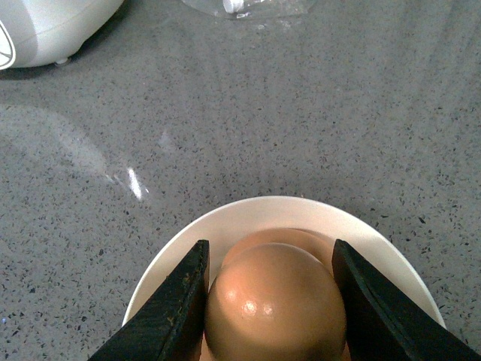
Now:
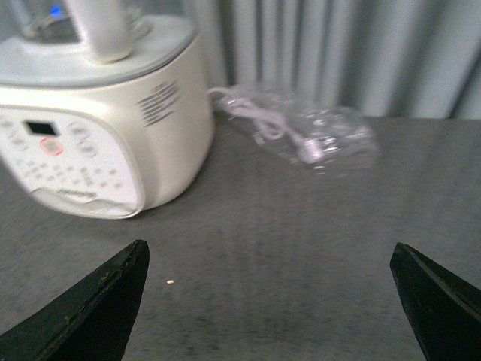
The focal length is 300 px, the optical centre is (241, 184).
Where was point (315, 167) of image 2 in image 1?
[238, 16]
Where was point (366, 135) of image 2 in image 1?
out of view
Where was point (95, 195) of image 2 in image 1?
out of view
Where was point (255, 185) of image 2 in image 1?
[167, 39]
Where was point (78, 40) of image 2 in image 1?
out of view
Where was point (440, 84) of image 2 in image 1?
out of view
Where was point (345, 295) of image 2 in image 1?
[224, 127]
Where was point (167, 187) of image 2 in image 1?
[45, 29]
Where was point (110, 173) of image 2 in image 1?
out of view
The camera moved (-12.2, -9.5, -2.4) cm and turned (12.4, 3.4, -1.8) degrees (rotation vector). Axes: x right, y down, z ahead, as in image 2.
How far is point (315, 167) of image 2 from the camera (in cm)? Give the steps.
Same point in image 1: (238, 16)
Lens distortion: small
Corrected for the turn = (238, 16) rotated by (-12.4, -3.4, 1.8) degrees = (225, 93)
Shift in x = 225 - 315 = -90 px
Pixels from centre = 225 - 241 = -16 px
Depth = (focal length * move right - pixels from centre * move ahead) / shift = (300 * (-12.2) - (-16) * (-2.4)) / (-90) = (-3660 - 38.4) / (-90) = -3698.4 / (-90) = 41.1 cm
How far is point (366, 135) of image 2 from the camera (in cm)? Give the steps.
Same point in image 1: out of view, so can't triangulate
Depth: about 40.8 cm
